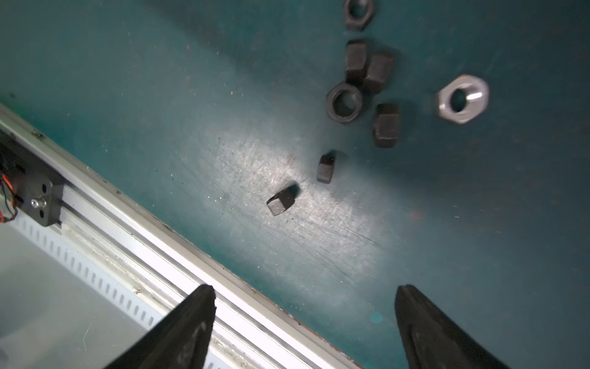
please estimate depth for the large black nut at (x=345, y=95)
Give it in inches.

About 5.9 inches from the camera.

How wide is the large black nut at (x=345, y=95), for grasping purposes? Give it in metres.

Around 0.025 metres across.

